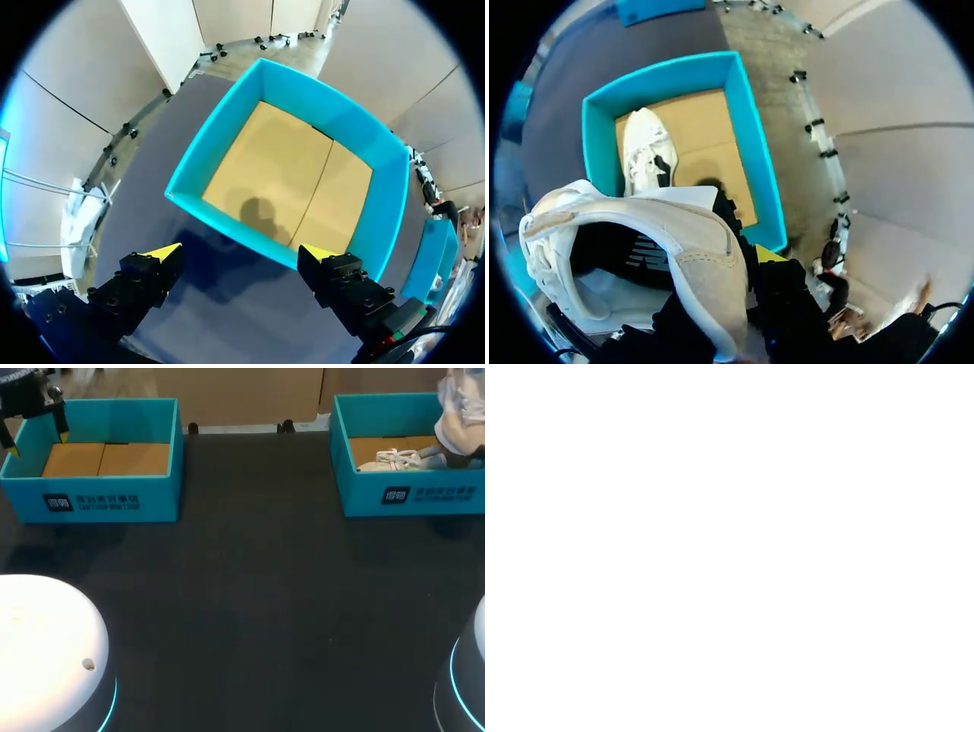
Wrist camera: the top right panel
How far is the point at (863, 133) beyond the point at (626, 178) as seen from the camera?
Just about 0.653 meters.

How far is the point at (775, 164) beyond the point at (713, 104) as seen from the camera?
Just about 0.921 meters.

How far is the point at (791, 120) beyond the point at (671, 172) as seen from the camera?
Just about 0.952 meters.

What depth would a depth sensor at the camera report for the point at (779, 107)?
I'd say 1.217 meters.

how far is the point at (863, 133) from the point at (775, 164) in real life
It's about 0.756 meters.

